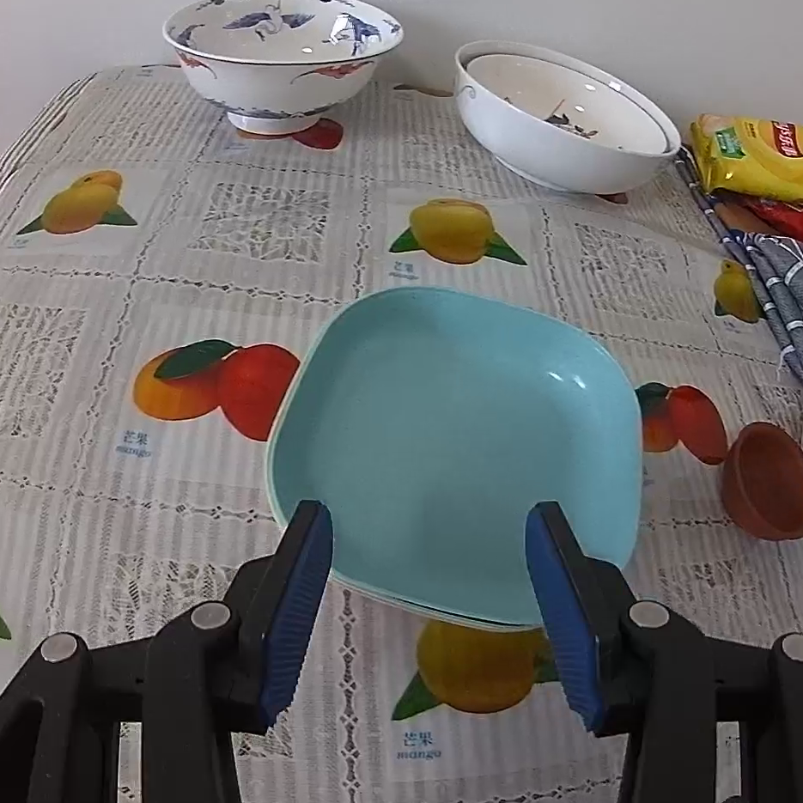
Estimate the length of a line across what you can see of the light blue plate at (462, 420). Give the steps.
Real size ~ 14.5 cm
Opposite edges: (287, 395), (639, 520)
Size in pixels = sqrt((639 - 287)**2 + (520 - 395)**2) = 374 px
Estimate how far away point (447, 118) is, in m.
0.426
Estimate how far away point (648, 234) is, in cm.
38.1
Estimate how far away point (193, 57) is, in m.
0.267
